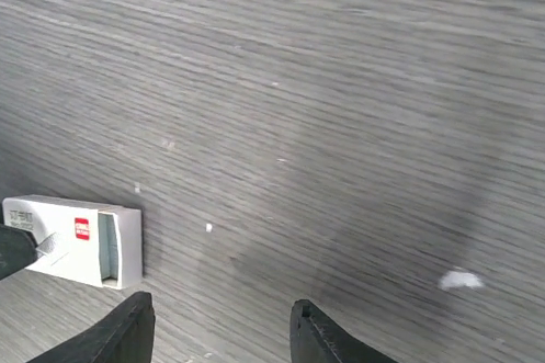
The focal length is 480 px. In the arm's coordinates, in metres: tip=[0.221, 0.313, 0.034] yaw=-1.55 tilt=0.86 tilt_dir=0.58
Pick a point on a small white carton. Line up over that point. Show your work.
Small white carton: pixel (86, 233)
Going straight down, the gripper lands at: (251, 292)
Error right in the picture ≈ -0.063 m
Error up in the picture ≈ 0.018 m
Picture right, in the arm's axes = (cos(yaw), sin(yaw)) = (cos(-1.55), sin(-1.55)) = (0.021, -1.000)
Picture up, in the arm's axes = (-sin(yaw), cos(yaw)) = (1.000, 0.021)
Move = error right × picture right + error up × picture up = -0.063 × (0.021, -1.000) + 0.018 × (1.000, 0.021) = (0.017, 0.063) m
Target = tip + move = (0.221, 0.313) + (0.017, 0.063) = (0.238, 0.376) m
Distance to move = √(0.017² + 0.063²) = 0.065 m
Lined up to begin with (within 0.02 m)? 0.065 ≥ 0.02, so no
